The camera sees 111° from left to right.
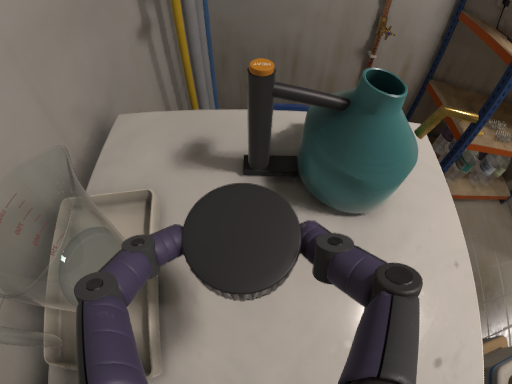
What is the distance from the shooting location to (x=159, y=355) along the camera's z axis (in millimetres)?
215

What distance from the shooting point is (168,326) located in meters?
0.24

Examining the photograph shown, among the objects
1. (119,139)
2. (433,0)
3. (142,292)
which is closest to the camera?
(142,292)

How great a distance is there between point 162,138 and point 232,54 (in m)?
0.91

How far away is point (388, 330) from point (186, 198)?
29.1cm

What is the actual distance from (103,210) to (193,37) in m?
0.52

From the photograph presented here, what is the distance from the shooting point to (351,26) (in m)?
0.94

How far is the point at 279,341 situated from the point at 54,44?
1.512ft

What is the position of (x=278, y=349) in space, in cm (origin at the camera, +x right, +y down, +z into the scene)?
(2.3, 15.8, 23.2)

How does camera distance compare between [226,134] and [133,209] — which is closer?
[133,209]

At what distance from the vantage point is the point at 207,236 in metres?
0.12

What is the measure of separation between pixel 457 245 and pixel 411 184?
11.3 cm

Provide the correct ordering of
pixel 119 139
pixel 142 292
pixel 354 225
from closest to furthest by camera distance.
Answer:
1. pixel 142 292
2. pixel 354 225
3. pixel 119 139

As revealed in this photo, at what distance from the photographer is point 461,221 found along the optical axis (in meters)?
1.23

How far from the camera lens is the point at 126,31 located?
1.425 ft

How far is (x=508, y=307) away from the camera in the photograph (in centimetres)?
92.9

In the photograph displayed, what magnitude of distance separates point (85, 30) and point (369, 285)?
0.48 meters

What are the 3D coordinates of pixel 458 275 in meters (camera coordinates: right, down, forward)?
(0.267, 0.110, 0.264)

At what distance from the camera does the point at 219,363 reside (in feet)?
0.73

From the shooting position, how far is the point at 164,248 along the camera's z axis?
0.12m

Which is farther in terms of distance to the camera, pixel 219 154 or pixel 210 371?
pixel 219 154

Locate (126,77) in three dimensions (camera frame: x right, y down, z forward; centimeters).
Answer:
(-27.3, -24.2, 47.4)

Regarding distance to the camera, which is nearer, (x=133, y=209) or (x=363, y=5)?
(x=133, y=209)
